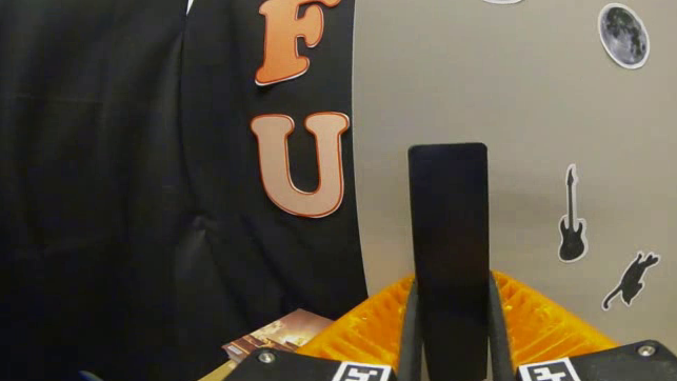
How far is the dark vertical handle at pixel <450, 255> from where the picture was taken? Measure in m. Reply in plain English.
Depth: 0.137 meters.
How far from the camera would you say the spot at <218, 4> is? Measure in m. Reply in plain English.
Roughly 0.954 meters from the viewpoint.
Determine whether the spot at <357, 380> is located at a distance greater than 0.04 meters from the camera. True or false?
True
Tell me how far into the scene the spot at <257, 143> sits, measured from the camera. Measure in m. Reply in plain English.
That's 0.918 meters.
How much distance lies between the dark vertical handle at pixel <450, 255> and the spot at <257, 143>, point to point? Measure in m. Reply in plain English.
Best guess: 0.843 meters.
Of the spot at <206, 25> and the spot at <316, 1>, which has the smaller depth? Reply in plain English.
It looks like the spot at <316, 1> is nearer.
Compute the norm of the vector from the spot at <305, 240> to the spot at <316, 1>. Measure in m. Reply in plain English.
About 0.726 meters apart.
